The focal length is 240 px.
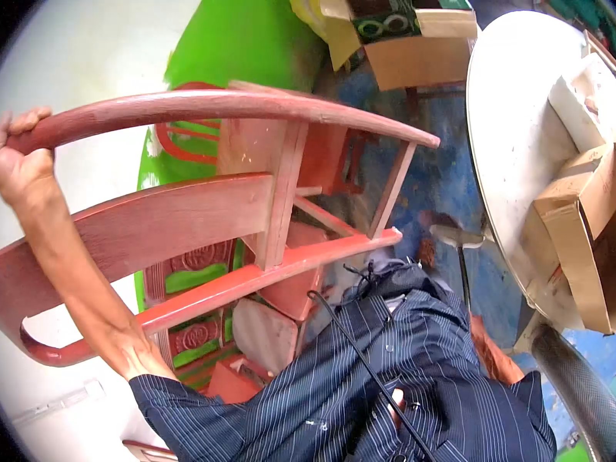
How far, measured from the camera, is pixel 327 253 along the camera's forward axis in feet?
1.612

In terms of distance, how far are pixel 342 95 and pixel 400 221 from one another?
2.596 feet

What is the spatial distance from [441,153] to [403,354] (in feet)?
3.723

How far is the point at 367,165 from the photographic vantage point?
1243 mm

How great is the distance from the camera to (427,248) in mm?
1117

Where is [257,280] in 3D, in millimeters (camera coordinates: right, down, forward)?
(-86, 85, 393)

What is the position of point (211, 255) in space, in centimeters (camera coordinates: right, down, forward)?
(-43.4, 10.8, 99.8)

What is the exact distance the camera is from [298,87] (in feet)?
4.030

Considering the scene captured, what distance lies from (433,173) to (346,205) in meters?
0.515

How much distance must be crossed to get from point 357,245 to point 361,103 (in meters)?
1.040

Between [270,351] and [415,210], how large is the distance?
1.093 meters

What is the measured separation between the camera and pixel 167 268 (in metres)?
0.823

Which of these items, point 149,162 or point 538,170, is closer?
point 538,170

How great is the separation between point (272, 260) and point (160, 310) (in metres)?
0.215

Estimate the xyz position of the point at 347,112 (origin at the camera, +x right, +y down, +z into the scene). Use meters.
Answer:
(0.055, -0.176, 0.315)

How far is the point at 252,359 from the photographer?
1.221 metres

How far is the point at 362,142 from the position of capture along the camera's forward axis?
1.130 metres

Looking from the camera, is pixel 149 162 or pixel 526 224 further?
pixel 149 162

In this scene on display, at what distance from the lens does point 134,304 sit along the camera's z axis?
75.1 cm

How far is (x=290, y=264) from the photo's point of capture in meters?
0.439
